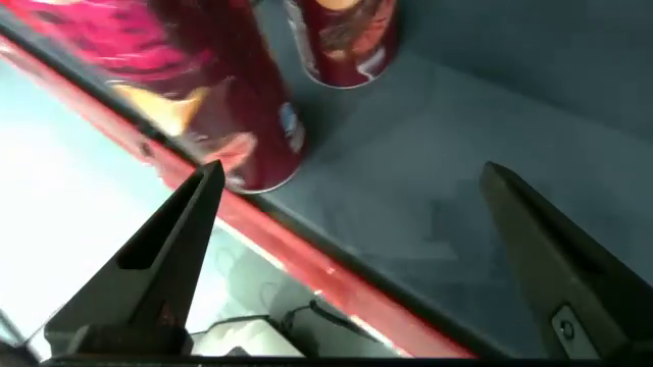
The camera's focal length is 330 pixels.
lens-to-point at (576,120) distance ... 0.195 m
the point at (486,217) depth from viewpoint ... 0.182 m
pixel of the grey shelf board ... (448,204)
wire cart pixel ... not visible
